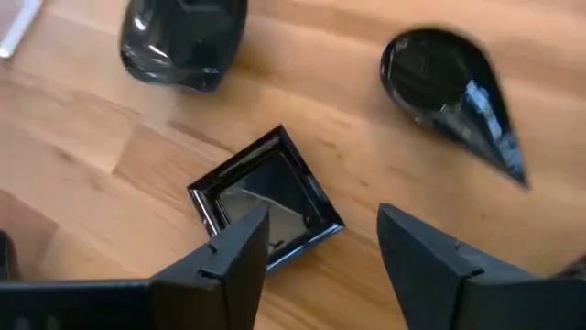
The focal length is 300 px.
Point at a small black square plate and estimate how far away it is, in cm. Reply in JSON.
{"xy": [265, 175], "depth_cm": 16.5}
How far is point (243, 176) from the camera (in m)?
0.167
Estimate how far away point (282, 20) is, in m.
0.190
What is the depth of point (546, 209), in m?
0.136
